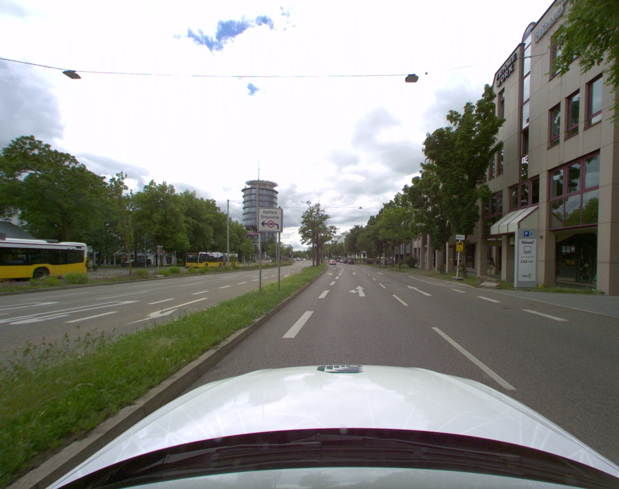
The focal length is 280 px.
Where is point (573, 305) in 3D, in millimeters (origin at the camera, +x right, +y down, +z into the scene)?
(8453, 1905, 7968)

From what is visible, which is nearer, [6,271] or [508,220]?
[508,220]

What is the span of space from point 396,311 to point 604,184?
11.4 meters

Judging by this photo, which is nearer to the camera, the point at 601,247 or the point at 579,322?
the point at 579,322

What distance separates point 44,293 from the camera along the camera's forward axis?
1584 cm

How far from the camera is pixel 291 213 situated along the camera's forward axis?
11.9 metres

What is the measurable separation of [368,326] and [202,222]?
203 ft

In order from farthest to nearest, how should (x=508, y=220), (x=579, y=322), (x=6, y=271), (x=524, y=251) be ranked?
(x=6, y=271) → (x=508, y=220) → (x=524, y=251) → (x=579, y=322)

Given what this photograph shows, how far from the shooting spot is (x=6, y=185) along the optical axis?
3299 cm

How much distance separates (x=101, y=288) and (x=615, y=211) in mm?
26829

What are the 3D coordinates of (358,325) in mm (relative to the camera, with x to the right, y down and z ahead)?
(1161, 1890, 6330)

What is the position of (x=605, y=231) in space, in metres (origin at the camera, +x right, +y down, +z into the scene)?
(12.62, -0.57, 10.62)

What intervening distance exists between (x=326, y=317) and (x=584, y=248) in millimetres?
18912

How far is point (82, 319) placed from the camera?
8.02 metres

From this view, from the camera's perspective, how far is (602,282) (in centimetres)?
1061

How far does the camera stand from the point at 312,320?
7098 millimetres

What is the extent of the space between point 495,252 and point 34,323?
99.4 feet

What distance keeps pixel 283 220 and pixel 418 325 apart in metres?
7.42

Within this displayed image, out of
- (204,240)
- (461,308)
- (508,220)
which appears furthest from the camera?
(204,240)

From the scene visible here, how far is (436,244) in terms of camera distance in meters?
24.6

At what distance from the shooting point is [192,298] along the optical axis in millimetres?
12251

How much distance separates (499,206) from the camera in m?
21.3

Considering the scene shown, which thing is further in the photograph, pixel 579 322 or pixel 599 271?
pixel 599 271
